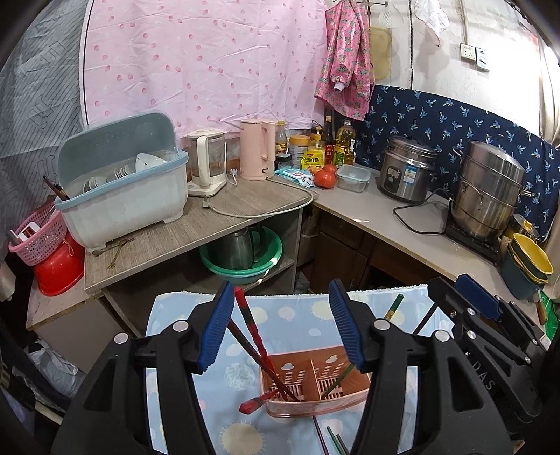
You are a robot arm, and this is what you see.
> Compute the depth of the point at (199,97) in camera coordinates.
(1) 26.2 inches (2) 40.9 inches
(1)
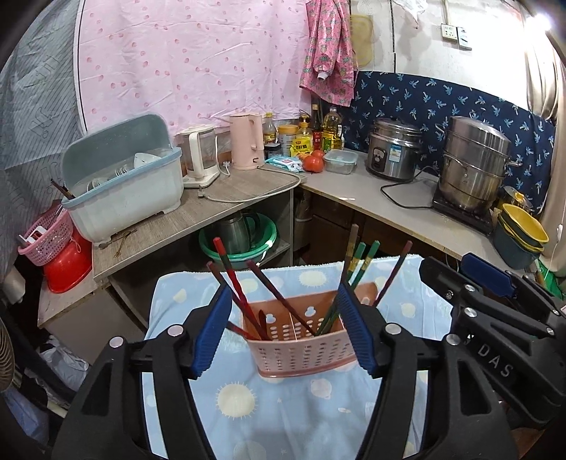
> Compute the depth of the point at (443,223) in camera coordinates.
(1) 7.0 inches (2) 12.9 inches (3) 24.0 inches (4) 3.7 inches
(3)
